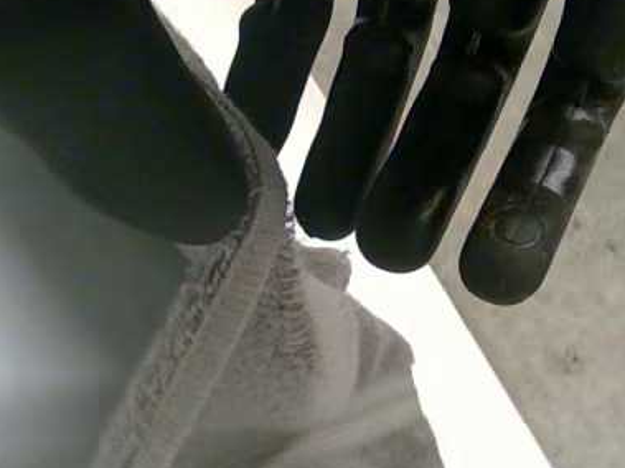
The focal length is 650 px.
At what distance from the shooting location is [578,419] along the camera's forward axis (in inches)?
25.03

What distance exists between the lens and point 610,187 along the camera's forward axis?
0.63 meters

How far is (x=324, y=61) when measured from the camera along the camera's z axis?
2.667ft

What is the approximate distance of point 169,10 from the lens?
0.68 meters

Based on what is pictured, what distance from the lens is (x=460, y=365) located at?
645mm

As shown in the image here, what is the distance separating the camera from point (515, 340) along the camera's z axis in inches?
26.55

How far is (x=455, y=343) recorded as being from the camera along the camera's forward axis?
66.3 cm
